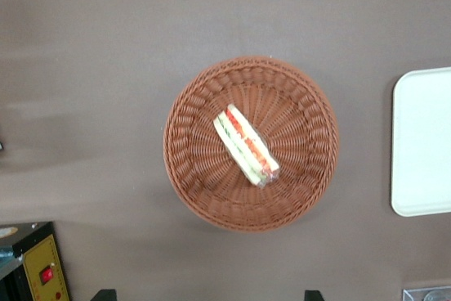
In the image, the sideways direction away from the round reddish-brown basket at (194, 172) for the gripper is right.
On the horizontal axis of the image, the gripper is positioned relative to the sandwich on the left.
